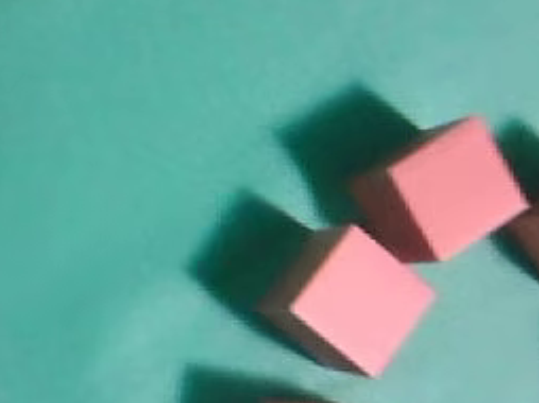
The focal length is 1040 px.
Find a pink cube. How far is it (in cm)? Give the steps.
Location: (448, 189)
Opposite edges: (410, 149), (469, 244)
Size in the image = √((469 - 410)² + (244 - 149)²) = 112 px
True size ≈ 3.1 cm
Distance from the camera = focal length × true size / size in the image = 1040 × 3.1 / 112 = 28.8 cm
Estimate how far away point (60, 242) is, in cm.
28.9
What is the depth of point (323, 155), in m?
0.306
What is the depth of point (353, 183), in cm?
30.2
